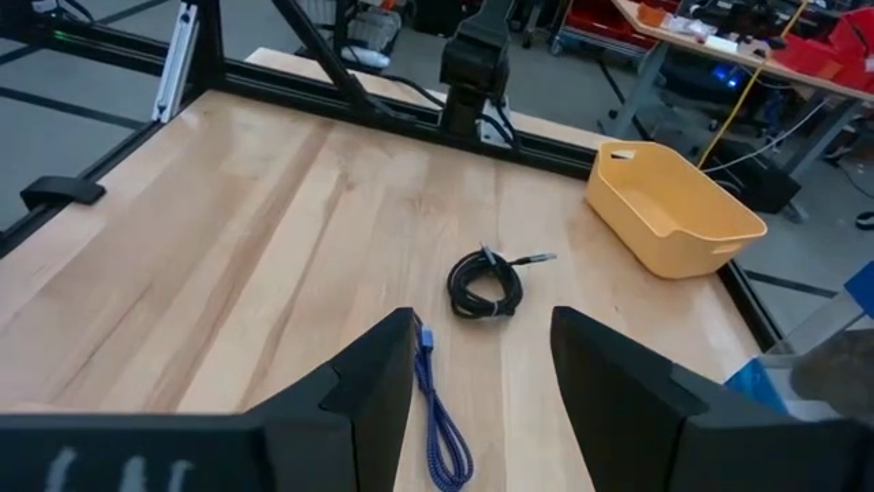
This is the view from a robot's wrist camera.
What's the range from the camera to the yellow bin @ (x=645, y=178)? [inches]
Roughly 24.7 inches from the viewpoint.
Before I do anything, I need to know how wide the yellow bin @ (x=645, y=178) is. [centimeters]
About 19.9 centimeters across.
